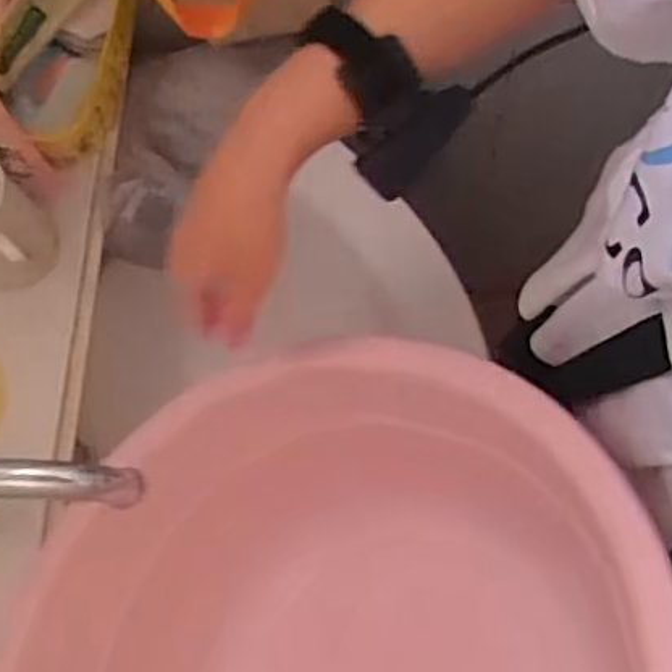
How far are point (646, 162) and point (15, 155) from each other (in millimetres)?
482

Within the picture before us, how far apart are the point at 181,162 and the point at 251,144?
1.075 feet

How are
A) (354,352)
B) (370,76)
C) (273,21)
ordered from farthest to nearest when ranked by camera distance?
(273,21) → (354,352) → (370,76)

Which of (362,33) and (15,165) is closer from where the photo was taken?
(362,33)

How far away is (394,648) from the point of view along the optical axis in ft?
2.155

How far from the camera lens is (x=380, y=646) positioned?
658mm

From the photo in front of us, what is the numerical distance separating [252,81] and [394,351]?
0.326 meters

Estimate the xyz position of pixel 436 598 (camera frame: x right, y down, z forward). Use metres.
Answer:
(0.074, 0.190, 0.672)

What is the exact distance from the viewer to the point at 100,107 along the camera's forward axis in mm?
749

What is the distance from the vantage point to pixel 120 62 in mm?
752

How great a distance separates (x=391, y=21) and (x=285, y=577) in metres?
0.395

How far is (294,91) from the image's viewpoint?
444 millimetres

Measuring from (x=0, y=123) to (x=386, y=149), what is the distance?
12.71 inches

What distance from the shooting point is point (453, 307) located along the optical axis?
74.8 cm

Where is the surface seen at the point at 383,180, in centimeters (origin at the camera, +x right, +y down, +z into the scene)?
(2.6, -8.4, 48.6)

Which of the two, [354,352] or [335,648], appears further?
[335,648]

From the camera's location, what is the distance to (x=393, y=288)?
31.32 inches

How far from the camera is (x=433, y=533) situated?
681mm

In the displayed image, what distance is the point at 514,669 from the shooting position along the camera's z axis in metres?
0.657

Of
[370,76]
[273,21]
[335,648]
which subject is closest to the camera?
[370,76]

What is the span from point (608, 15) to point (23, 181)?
0.485 m

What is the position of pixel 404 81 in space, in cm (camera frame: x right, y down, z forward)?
(3.4, -12.5, 44.1)

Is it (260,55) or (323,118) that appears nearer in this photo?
(323,118)
